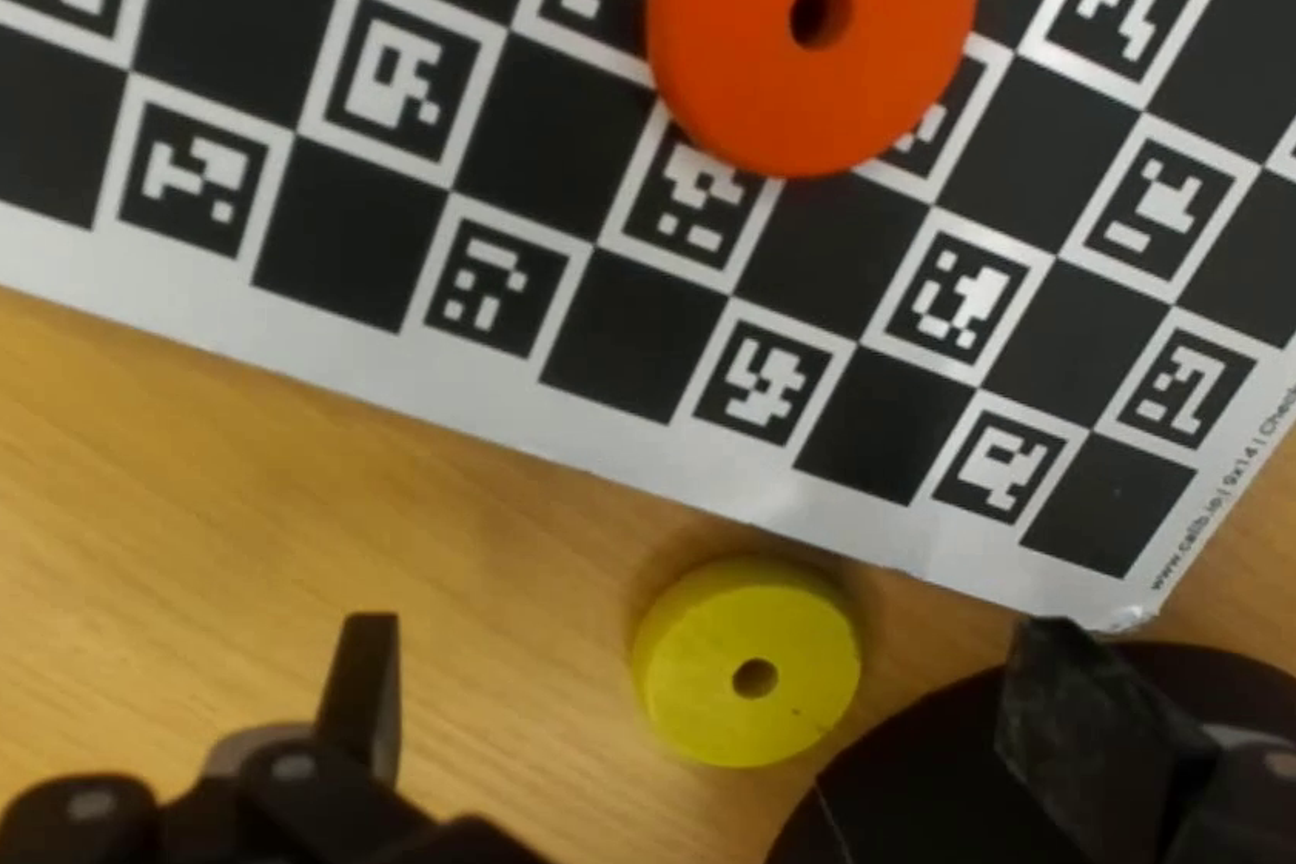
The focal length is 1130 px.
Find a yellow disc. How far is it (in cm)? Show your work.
Position in the image: (735, 639)
Edge pixels: (640, 704), (853, 618)
Apparent size = √((853 - 640)² + (704 - 618)²) = 230 px
True size ≈ 3.6 cm
Distance = focal length × true size / apparent size = 1130 × 3.6 / 230 = 17.7 cm
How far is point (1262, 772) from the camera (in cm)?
11.4
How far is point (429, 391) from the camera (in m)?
0.152
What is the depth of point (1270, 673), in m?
0.190
